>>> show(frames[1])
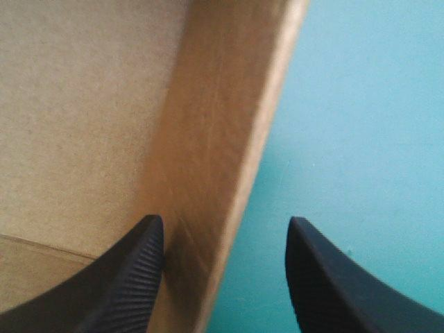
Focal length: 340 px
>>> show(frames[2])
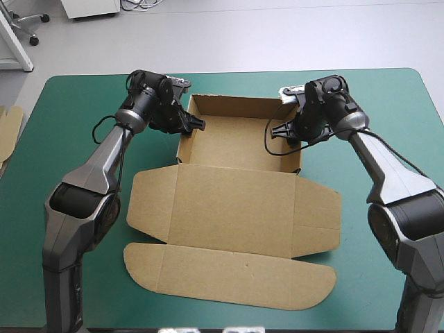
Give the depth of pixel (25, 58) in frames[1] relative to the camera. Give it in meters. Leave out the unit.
0.182
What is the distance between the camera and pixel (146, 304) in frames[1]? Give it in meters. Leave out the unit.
0.101
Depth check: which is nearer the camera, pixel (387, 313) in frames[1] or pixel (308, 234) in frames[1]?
pixel (387, 313) in frames[1]
